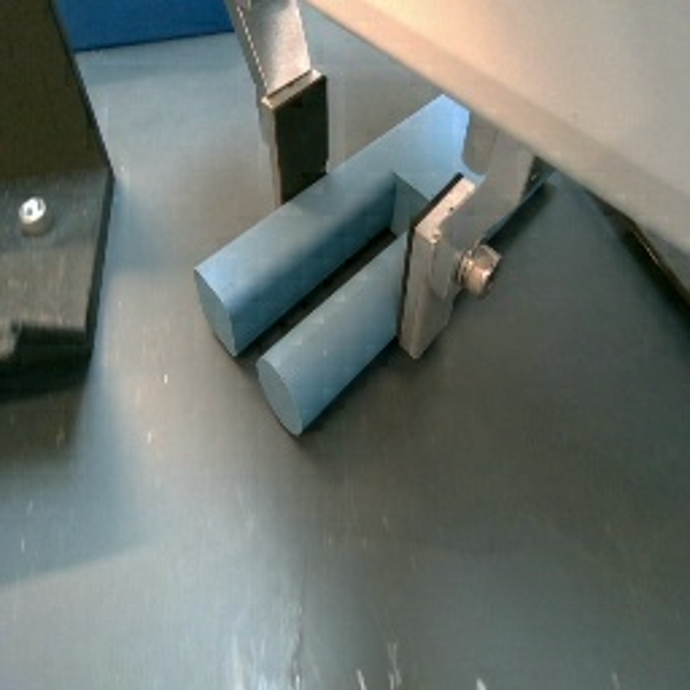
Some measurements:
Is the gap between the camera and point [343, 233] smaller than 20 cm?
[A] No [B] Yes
[B] Yes
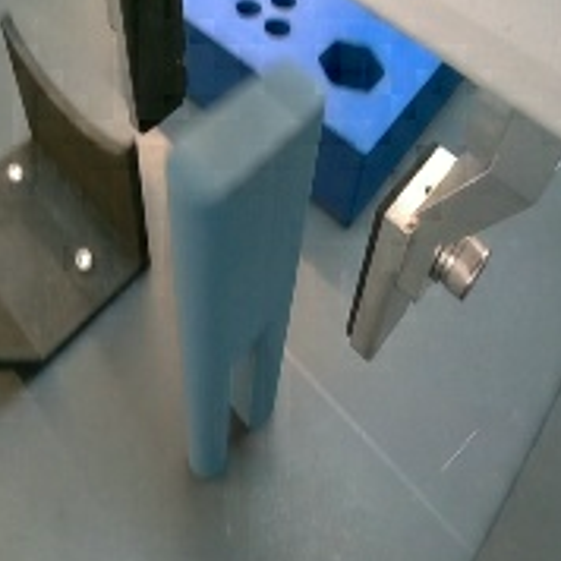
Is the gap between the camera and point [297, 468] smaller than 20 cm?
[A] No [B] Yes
[A] No
